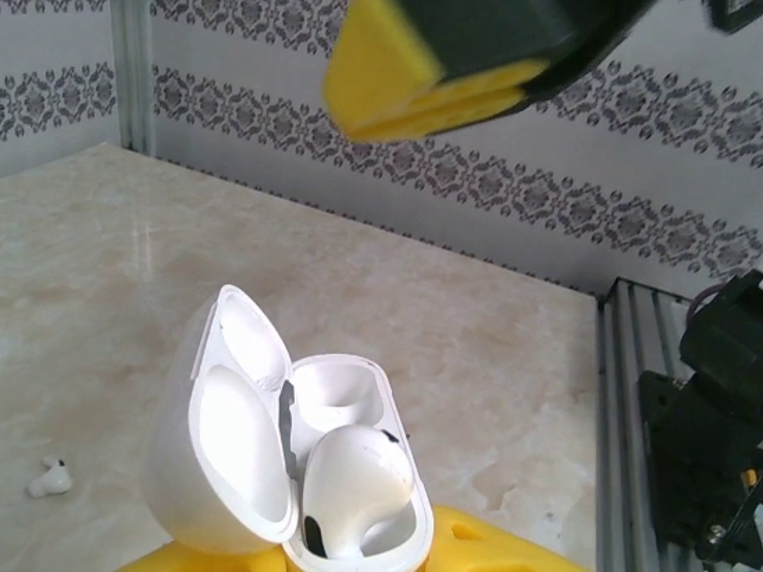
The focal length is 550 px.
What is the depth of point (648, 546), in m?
0.367
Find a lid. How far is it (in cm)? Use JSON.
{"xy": [220, 464], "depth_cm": 6.6}
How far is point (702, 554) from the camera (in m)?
0.360
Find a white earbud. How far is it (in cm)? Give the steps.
Location: (359, 472)
Opposite edges: (303, 492), (410, 492)
Size in the image = 410 - 303 = 107 px
Physical size ≈ 1.4 cm
Distance = focal length × physical size / size in the image = 550 × 1.4 / 107 = 7.2 cm
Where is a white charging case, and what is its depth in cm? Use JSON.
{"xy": [245, 413], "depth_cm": 8.0}
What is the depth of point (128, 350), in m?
0.441
